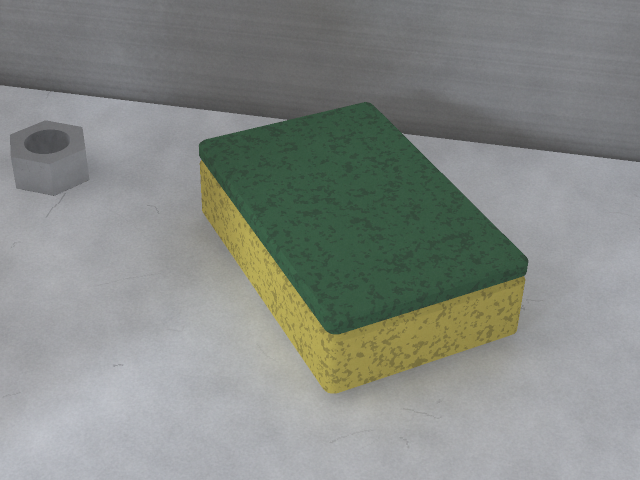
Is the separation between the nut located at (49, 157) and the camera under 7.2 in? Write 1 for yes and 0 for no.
0
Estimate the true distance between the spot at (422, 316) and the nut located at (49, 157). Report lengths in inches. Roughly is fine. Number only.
6
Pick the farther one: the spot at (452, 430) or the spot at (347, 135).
spot at (347, 135)
